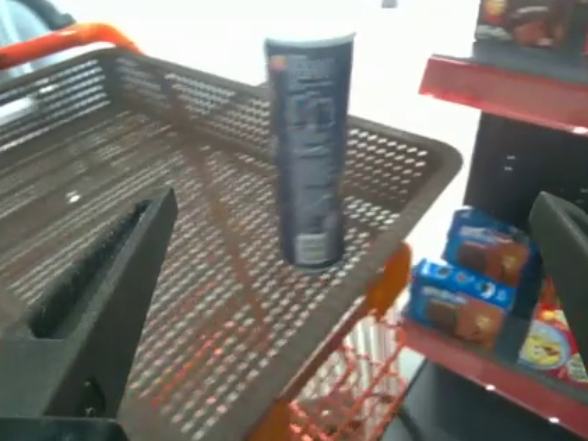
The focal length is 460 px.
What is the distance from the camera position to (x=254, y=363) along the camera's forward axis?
1.135 ft

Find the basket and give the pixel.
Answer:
(429, 150)

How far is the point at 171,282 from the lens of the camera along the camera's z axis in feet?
1.35

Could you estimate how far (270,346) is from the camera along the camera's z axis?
0.36 meters

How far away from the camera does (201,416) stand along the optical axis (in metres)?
0.31

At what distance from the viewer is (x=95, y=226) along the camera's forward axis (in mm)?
474

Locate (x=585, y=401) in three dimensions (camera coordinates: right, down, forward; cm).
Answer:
(39.7, 24.6, 59.0)

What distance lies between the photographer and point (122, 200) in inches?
19.88

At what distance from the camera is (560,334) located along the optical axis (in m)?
0.61

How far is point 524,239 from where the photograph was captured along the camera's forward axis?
70.8cm
